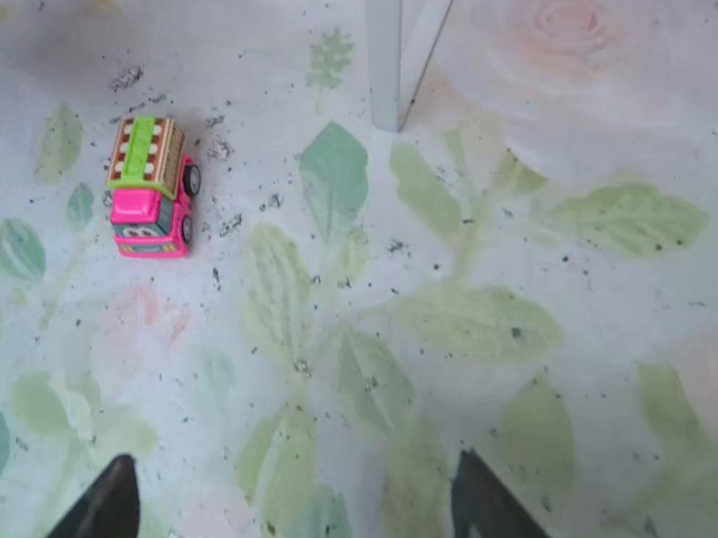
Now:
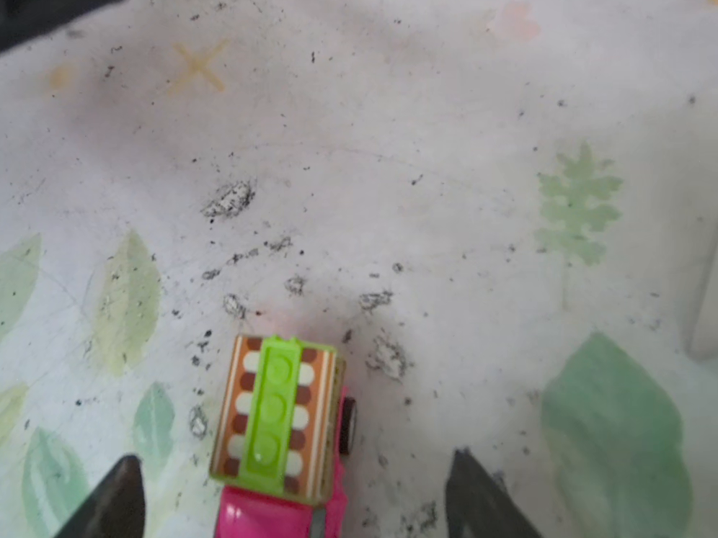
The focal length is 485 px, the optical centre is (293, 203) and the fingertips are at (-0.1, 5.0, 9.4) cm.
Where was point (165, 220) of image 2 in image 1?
[84, 93]
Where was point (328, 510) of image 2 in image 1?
[174, 203]
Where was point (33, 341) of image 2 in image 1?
out of view
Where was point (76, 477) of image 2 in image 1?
[32, 239]
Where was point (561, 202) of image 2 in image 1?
[321, 58]
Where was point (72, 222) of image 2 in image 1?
[19, 102]
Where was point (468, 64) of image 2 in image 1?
out of view
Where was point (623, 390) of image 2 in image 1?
[341, 146]
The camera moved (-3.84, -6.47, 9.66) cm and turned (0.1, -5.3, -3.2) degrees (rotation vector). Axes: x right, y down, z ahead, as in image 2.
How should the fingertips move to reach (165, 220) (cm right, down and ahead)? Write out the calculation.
In image 1: (84, 93)
Lens distortion: small, but non-square pixels can throw off triangulation
Depth by eye: about 16.8 cm
Right of the camera = (x - centre x) * depth / focal length = (165 - 293) * 16.8 / 485 = -4.4 cm
Down from the camera = (y - centre y) * depth / focal length = (220 - 203) * 16.8 / 485 = 0.6 cm
Offset = (right, down, depth) - fingertips = (-4.4, 0.6, 16.8) - (-0.1, 5.0, 9.4) = (-4.3, -4.4, 7.4) cm
Between the fingers? no
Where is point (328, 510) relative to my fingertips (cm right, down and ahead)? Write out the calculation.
In image 1: (174, 203)
Lens distortion: small
With the camera's turn undone = (174, 203) rotated by (-0.1, 5.3, 3.2) degrees = (221, 199)
Parallax in y = 199 - 510 = -311 px
Pixels from centre = 199 - 203 = -4 px
Depth = (focal length * move down - pixels from centre * move ahead) / parallax = (485 * (-6.47) - (-4) * 9.66) / (-311) = (-3137.95 - (-38.64)) / (-311) = -3099.31 / (-311) = 10.0 cm
Right of the camera: about 0.7 cm
Down from the camera: about 5.9 cm
Offset = (right, down, depth) - fingertips = (0.7, 5.9, 10.0) - (-0.1, 5.0, 9.4) = (0.8, 0.9, 0.6) cm
Between the fingers? yes
